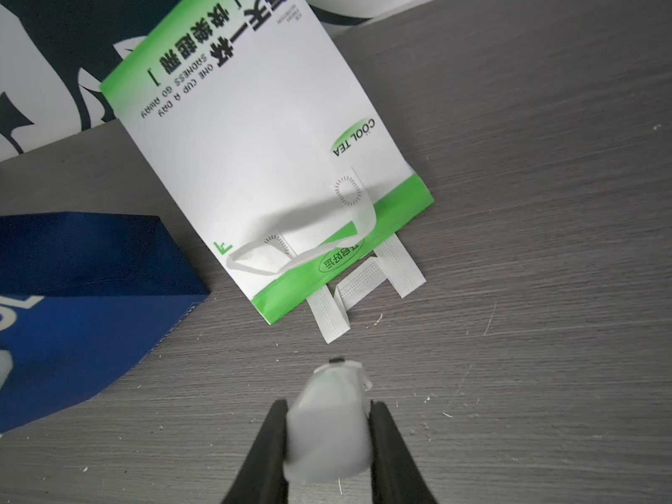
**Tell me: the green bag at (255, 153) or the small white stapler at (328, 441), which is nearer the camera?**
The small white stapler

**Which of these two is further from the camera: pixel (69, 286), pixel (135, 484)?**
Pixel (135, 484)

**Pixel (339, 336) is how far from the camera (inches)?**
10.2in

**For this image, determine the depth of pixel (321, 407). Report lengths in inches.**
3.2in

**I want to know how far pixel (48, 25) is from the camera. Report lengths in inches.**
12.5in

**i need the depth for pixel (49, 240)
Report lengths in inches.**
8.3in

